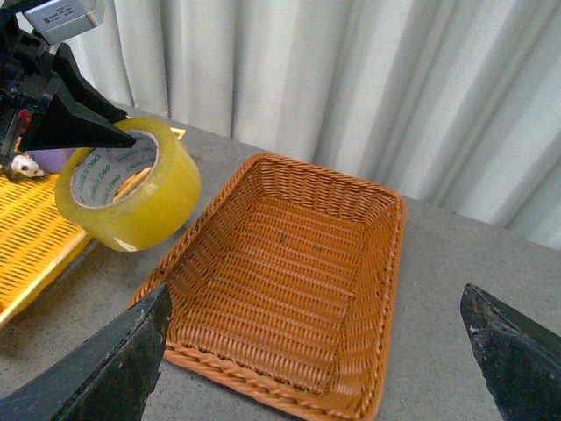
(1) Suppose the tape gets bumped leftward in the photo. Does that move it toward the centre?
A) yes B) no
Solution: B)
(2) To push the tape toward the gripper, which side of it should your hand go on, left or right, as seen from the camera?
A) left B) right
Solution: A)
